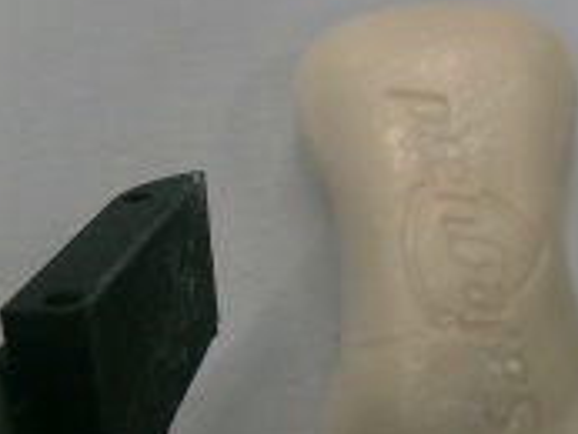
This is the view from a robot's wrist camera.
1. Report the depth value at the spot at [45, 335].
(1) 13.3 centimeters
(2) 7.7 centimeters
2
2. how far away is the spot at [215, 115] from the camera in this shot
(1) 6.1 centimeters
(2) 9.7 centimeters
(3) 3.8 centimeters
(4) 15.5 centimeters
4
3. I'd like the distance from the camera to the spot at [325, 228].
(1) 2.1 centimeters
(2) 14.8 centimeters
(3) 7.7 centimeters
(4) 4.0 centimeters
2
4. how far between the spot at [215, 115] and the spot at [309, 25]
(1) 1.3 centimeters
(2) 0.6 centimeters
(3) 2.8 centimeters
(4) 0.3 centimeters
3
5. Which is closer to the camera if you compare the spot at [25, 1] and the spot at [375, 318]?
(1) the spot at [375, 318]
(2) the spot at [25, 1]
1
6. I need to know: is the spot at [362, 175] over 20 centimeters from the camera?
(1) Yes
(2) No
2
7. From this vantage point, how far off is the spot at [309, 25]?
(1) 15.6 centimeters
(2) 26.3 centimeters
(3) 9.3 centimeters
1
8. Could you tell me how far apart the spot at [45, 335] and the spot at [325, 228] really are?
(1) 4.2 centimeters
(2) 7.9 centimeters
2
